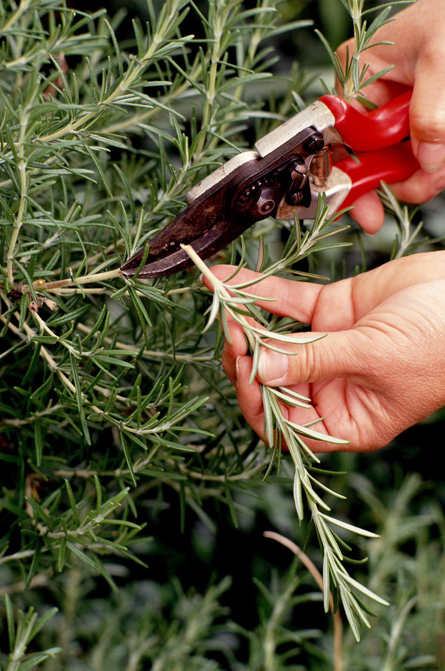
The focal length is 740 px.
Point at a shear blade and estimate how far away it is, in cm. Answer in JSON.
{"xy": [193, 232], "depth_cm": 35.3}
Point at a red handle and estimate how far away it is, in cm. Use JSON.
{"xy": [371, 122], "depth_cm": 38.5}
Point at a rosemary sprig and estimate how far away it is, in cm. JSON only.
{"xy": [290, 398], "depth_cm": 32.6}
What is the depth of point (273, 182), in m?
0.357
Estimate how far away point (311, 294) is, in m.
0.381
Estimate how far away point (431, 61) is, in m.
0.388
